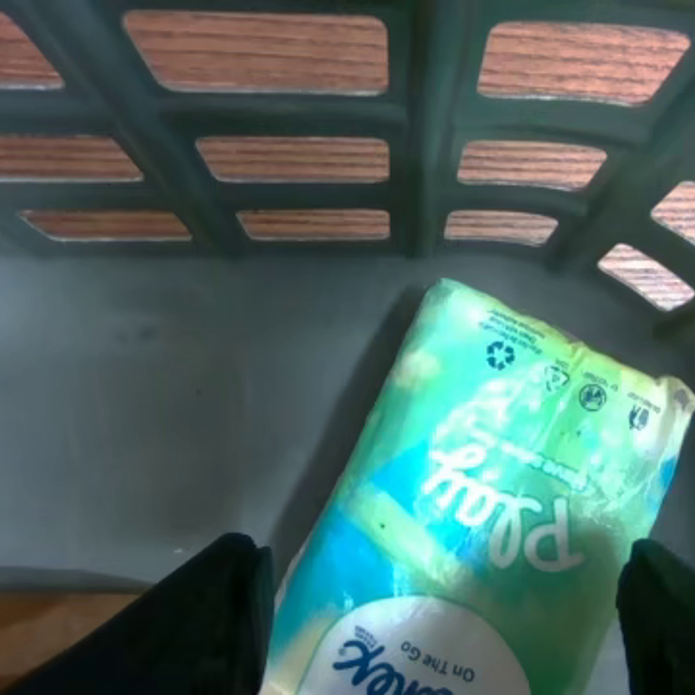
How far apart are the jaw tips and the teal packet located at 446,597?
The gap is 0.9 centimeters.
